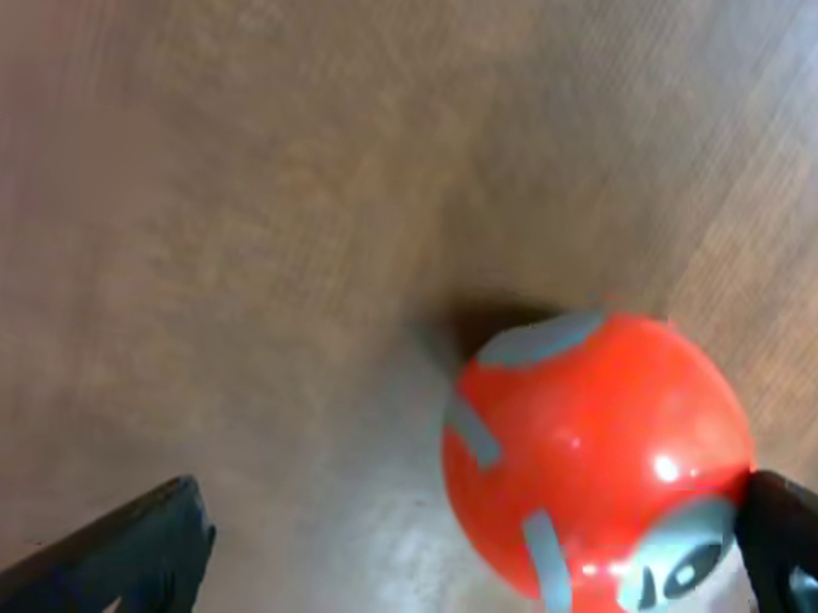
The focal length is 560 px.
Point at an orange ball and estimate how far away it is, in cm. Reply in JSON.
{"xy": [600, 443], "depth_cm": 8.6}
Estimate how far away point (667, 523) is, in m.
0.084
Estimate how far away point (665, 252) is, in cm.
12.5
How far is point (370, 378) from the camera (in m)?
0.133
